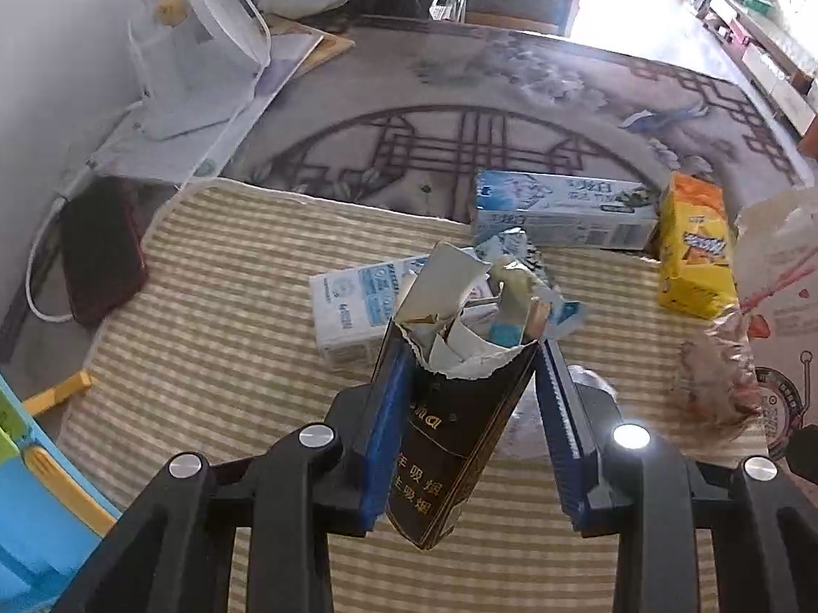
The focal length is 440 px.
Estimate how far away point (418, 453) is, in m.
0.11
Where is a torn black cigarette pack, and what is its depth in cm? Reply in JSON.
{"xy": [451, 438], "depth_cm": 11.0}
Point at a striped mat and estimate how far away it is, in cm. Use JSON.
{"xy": [244, 336], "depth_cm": 26.9}
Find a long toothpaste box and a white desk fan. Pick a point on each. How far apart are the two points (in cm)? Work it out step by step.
Long toothpaste box: pixel (563, 207), depth ≈ 33.1 cm
White desk fan: pixel (200, 57), depth ≈ 38.4 cm
Difference in the image plane ≈ 40.7 cm
Depth difference = 38.4 - 33.1 = 5.3 cm
Total distance = √(difference in the image plane² + depth difference²) = √(40.7² + 5.3²) = 41.0 cm
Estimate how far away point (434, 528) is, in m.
0.11
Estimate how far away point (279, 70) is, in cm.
46.8
